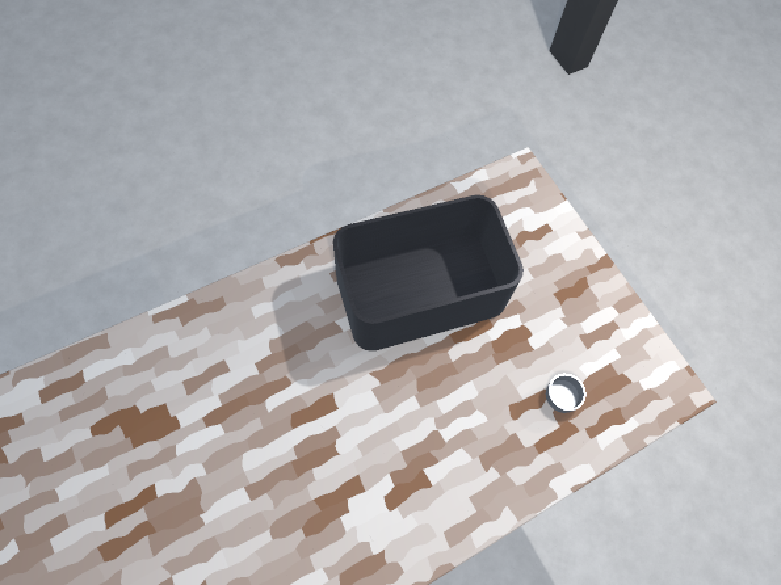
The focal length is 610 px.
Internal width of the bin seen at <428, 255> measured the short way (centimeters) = 18.1
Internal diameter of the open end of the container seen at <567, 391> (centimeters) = 6.2
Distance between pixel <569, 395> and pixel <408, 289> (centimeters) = 36.5
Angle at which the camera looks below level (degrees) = 67
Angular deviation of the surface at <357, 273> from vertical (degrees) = 90
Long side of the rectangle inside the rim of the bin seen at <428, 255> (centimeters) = 29.8
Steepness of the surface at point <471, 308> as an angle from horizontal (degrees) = 90
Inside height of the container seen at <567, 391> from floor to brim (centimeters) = 2.6
